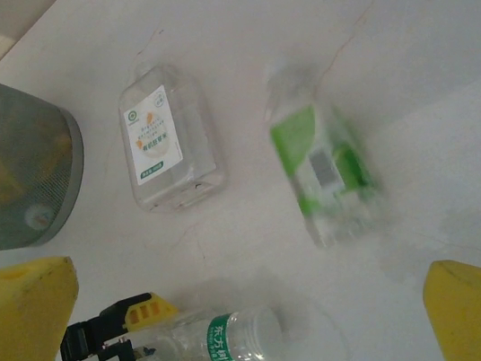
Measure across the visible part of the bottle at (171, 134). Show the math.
Physical size ≈ 9.3 cm
Edge pixels: (124, 144), (212, 126)
Size in the image = sqrt((212 - 124)^2 + (144 - 126)^2) = 90 px
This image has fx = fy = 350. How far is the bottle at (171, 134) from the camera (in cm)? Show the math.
Distance = focal length * physical size / size in the image = 350 * 9.3 / 90 = 36.2 cm
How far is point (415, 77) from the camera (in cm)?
28.2
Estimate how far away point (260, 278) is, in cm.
31.8
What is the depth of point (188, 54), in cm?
41.7
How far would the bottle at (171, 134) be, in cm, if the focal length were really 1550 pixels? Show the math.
Distance = focal length * physical size / size in the image = 1550 * 9.3 / 90 = 160.2 cm
